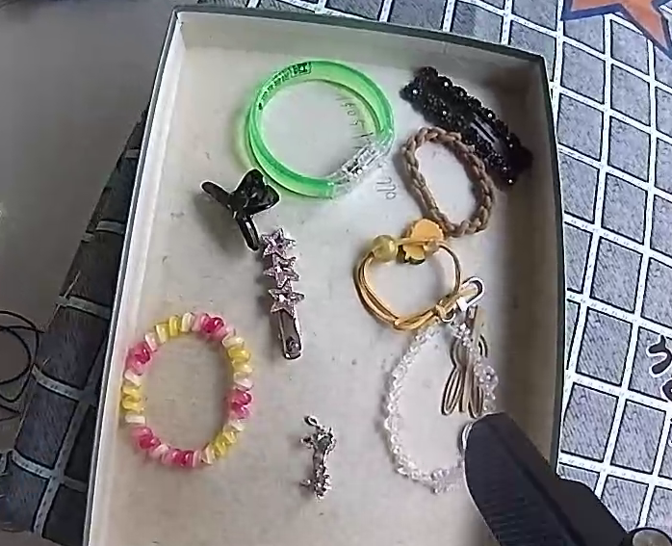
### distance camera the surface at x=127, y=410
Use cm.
26.7 centimeters

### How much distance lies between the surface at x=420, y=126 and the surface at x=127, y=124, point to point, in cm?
70.5 centimeters

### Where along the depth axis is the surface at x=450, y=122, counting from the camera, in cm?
32.3 centimeters

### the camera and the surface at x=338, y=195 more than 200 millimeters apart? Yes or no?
yes

